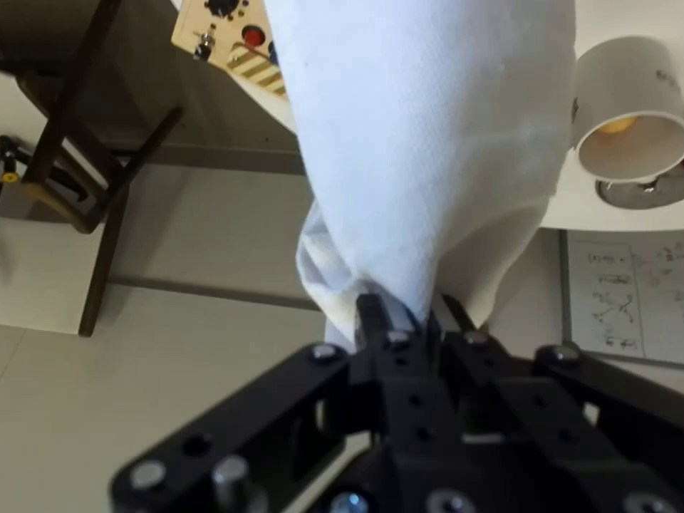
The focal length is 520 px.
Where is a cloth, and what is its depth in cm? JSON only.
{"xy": [428, 83], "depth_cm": 13.6}
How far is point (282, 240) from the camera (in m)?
1.551
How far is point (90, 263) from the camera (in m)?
1.448
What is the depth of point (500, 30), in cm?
13.8
